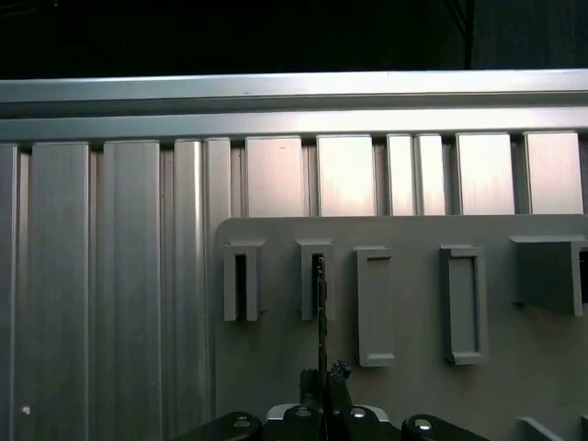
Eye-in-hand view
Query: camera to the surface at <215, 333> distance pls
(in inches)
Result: I'd estimate 7.6 in.
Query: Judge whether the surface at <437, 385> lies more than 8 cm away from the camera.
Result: Yep
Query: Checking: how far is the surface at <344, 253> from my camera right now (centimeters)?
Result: Looks like 19.2 cm.
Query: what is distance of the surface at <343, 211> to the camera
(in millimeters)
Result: Close to 199 mm.
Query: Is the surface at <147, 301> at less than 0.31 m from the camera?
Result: Yep
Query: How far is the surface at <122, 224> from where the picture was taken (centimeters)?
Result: Approximately 19.7 cm.
